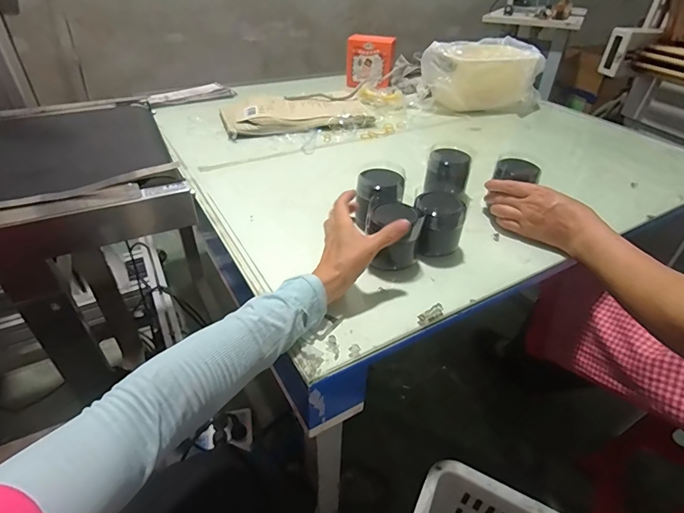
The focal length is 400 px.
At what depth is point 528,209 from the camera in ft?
1.81

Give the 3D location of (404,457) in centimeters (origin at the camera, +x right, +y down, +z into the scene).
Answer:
(14.5, 46.6, 92.8)

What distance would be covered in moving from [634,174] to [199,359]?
0.83 m

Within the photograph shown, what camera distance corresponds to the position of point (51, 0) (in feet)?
3.62

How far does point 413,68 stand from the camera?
1.04 m

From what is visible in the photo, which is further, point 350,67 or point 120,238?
point 350,67

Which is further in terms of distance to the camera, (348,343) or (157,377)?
(348,343)

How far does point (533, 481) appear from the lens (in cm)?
90.7

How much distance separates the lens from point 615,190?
2.301 feet

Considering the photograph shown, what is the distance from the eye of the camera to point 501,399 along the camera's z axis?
0.94 m

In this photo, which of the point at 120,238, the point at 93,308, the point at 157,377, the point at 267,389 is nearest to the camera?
the point at 157,377

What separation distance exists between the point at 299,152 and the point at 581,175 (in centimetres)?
53.9

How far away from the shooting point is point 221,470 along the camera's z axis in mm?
465

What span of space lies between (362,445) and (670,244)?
84.1 cm

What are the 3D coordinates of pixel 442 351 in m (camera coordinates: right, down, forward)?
(0.284, 0.268, 1.128)

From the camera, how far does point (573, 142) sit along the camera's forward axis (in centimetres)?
88.5

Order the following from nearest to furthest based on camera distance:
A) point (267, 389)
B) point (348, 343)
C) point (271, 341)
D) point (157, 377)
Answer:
point (157, 377), point (271, 341), point (348, 343), point (267, 389)

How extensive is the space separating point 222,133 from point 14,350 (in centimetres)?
77.4

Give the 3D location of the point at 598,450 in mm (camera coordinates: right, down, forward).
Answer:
(551, 416, 855)

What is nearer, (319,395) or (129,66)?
(319,395)

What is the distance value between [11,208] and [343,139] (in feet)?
1.89

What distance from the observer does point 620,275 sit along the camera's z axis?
17.71 inches

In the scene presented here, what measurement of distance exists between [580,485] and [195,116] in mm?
1158
